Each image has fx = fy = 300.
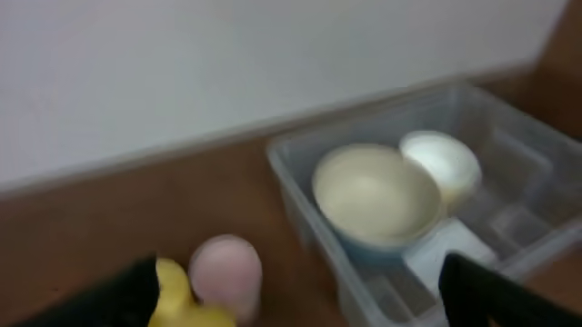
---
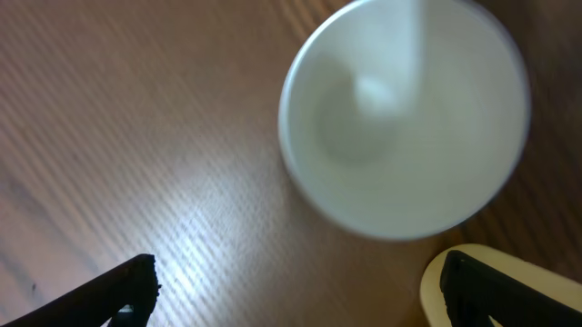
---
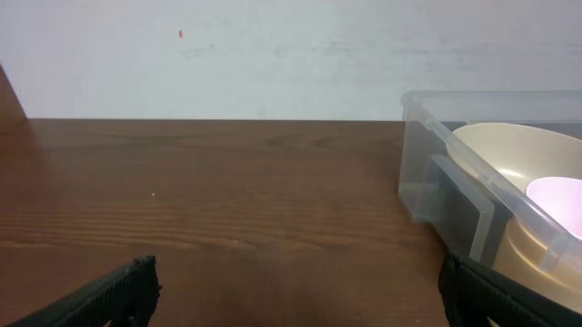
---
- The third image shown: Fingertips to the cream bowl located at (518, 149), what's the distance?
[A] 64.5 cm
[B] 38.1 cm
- B
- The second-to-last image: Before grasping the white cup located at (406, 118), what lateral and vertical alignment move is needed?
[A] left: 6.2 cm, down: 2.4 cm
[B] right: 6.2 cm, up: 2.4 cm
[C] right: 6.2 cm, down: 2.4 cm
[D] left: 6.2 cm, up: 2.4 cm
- B
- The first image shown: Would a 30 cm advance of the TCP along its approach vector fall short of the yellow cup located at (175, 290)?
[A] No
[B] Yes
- A
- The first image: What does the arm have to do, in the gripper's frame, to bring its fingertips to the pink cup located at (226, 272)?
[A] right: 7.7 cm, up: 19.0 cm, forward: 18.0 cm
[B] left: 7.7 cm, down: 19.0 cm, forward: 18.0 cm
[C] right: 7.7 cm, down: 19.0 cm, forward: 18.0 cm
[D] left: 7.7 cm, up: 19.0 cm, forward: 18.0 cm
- B
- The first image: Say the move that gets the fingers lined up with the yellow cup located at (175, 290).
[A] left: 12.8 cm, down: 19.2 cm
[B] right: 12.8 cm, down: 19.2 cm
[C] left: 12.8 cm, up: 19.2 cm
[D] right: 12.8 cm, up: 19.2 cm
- A
